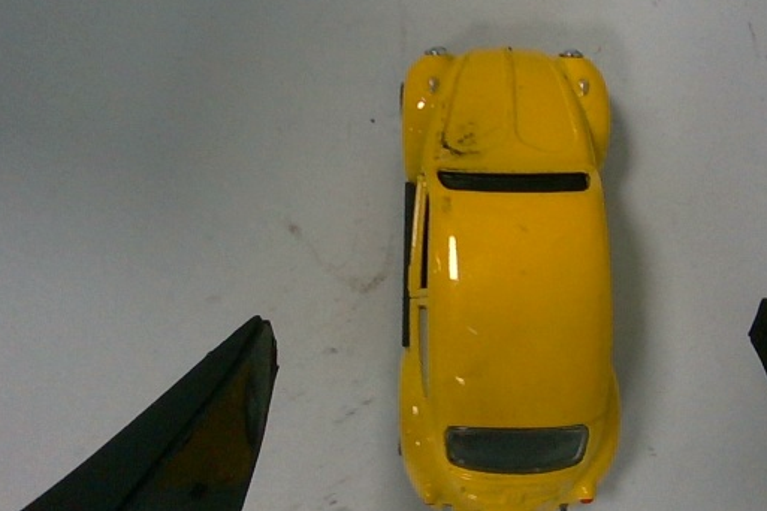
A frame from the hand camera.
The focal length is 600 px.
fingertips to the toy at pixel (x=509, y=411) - 21 mm
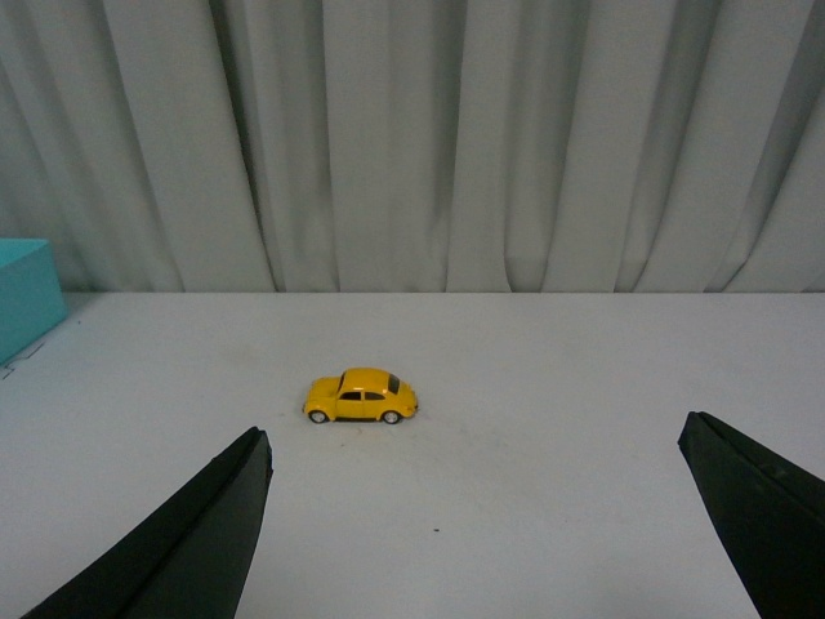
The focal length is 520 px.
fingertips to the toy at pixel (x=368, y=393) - 363 mm
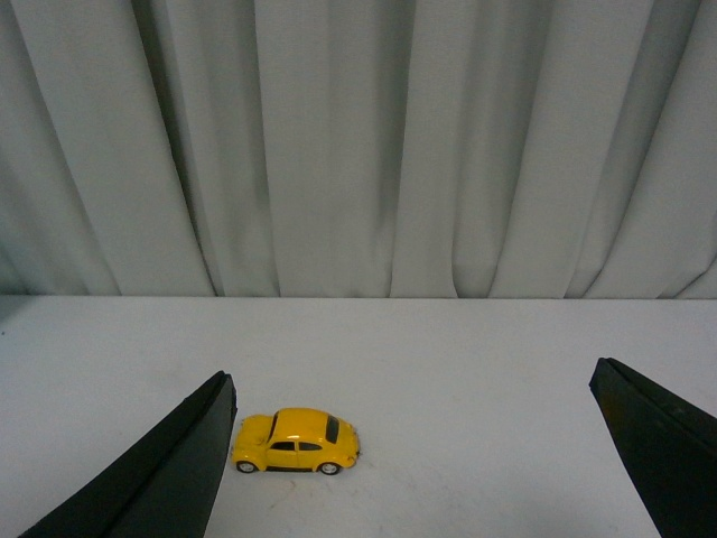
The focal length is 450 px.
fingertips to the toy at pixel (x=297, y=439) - 287 mm
